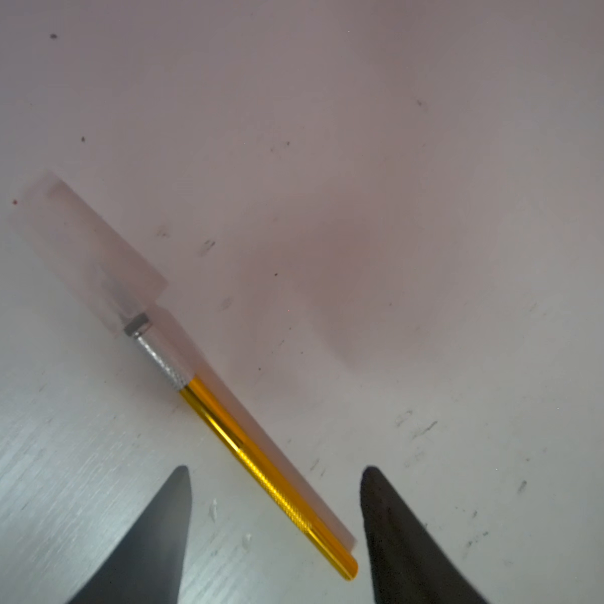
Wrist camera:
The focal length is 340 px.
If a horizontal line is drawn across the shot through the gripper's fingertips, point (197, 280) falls above it.
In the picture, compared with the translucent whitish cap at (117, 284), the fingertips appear lower.
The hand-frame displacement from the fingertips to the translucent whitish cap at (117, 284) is 5 centimetres to the left, 5 centimetres up and 3 centimetres forward.
